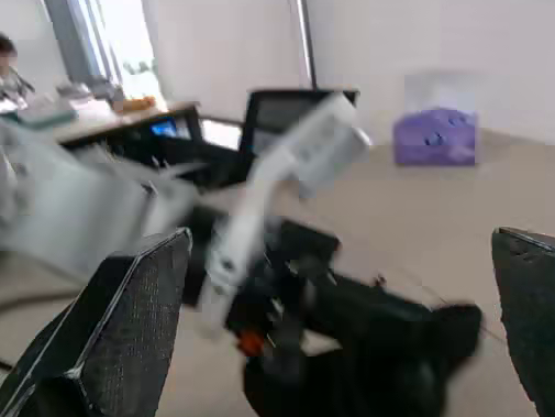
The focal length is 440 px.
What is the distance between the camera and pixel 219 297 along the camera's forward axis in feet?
0.589

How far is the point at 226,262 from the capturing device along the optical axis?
180 mm

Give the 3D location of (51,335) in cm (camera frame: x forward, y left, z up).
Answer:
(6.5, 3.3, -1.9)

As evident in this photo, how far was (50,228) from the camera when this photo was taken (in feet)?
0.575

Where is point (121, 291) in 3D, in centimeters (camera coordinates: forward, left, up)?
(6.9, 2.5, -1.3)

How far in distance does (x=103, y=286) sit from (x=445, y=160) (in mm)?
631

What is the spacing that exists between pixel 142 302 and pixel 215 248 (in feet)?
0.365

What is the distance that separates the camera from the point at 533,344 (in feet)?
0.257

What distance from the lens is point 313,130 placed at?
174mm

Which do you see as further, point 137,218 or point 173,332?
point 137,218

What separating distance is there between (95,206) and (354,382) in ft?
0.416

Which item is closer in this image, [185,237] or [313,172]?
[185,237]

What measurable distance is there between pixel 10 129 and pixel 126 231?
6.1 centimetres

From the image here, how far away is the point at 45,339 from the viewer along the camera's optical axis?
64 mm

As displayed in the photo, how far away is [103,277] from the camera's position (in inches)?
2.91

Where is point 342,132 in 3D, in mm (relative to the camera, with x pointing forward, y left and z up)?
(171, -26, 30)

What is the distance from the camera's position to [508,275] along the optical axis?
0.088 meters

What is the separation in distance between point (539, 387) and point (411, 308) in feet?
0.298

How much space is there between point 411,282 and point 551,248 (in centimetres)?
32.7

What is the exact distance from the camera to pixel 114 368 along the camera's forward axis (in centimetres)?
6.6
